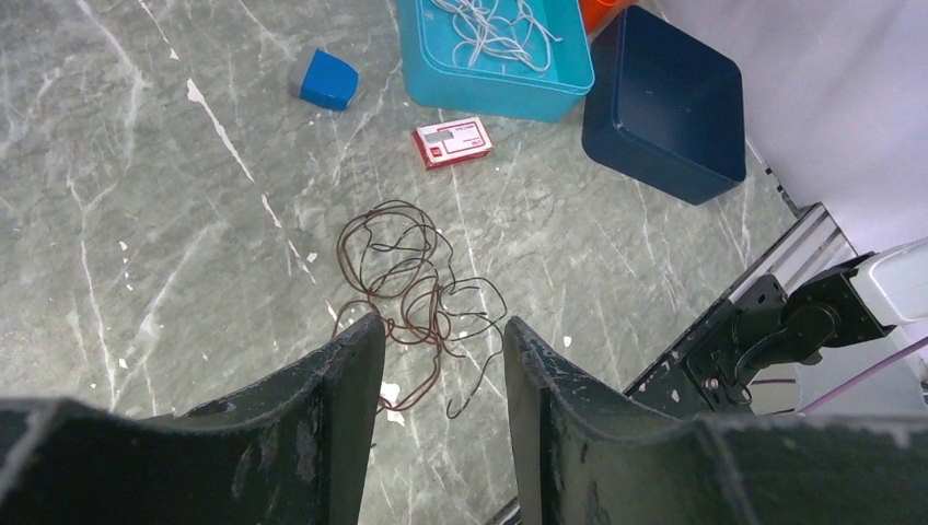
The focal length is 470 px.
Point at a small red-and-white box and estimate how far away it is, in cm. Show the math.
Location: (452, 142)
Edges: (448, 122), (457, 162)
Apparent size = sqrt((457 - 448)^2 + (162 - 122)^2) = 41 px
Actual size ≈ 4.0 cm
Distance from the camera = focal length * actual size / apparent size = 470 * 4.0 / 41 = 45.9 cm
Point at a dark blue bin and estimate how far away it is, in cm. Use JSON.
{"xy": [665, 101], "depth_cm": 60.3}
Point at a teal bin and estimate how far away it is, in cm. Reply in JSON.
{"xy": [494, 88], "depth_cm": 44.7}
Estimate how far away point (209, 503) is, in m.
0.05
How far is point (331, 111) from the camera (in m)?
0.42
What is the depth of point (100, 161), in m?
0.34
